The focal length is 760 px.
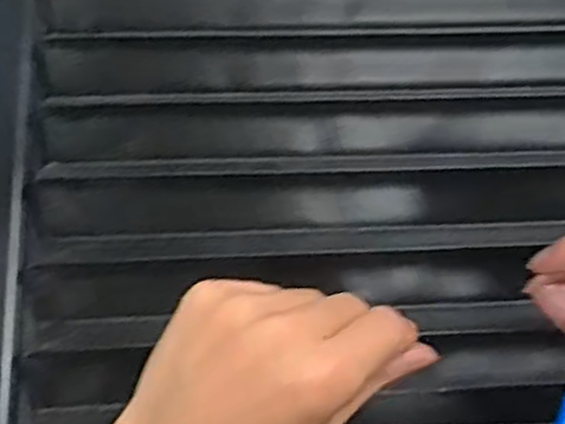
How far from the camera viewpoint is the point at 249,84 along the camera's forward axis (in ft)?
1.45

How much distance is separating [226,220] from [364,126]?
9.7 cm

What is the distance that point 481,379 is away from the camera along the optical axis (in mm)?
380

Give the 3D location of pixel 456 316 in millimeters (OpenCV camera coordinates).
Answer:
(90, 55, 395)

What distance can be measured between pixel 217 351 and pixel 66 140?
18.9 cm

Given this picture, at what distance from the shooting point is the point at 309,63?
1.478 feet

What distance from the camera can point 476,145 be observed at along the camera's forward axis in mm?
441

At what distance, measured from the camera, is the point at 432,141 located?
0.44 metres

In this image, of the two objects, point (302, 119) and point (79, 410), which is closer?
point (79, 410)

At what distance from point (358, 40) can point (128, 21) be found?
13.4 centimetres

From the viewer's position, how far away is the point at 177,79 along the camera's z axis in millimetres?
441

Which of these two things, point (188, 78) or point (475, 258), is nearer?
point (475, 258)

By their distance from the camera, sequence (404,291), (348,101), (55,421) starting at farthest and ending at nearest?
1. (348,101)
2. (404,291)
3. (55,421)

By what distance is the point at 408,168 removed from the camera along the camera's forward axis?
43.2cm

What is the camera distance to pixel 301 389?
25.6 cm

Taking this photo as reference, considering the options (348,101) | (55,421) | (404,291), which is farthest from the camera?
(348,101)

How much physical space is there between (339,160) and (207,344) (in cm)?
18.1

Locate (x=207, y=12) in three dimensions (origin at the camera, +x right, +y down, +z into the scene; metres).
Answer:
(-0.044, -0.115, 0.453)

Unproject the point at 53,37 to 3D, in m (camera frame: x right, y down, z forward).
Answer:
(-0.130, -0.098, 0.438)

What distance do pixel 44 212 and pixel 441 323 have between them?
216 mm

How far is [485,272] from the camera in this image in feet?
1.28

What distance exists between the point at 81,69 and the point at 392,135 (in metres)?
0.18
